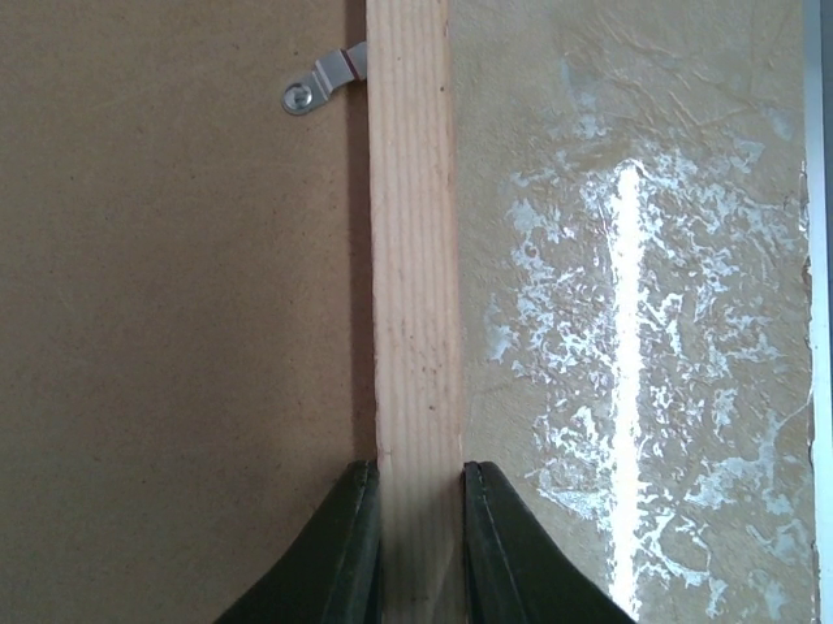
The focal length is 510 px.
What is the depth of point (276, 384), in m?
0.142
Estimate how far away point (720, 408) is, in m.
0.151
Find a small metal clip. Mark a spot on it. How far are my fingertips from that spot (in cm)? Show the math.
Where the fingertips would meet: at (425, 493), depth ≈ 9.5 cm
Small metal clip: at (316, 81), depth ≈ 14.7 cm
Ahead = object depth − fingertip depth = 14.7 − 9.5 = 5.2 cm
Right of the fingertips ≈ -3.1 cm
Down from the fingertips ≈ -10.2 cm
Total distance = √(ahead² + right² + down²) = √(5.2² + (-3.1)² + (-10.2)²) = 11.9 cm
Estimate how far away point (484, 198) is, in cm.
15.6
